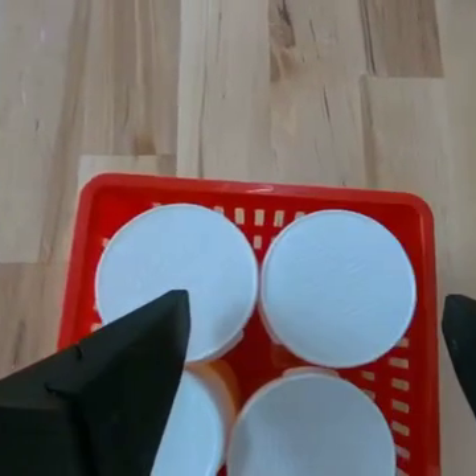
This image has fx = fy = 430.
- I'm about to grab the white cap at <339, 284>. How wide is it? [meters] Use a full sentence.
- The white cap at <339, 284> is roughly 0.041 meters across.
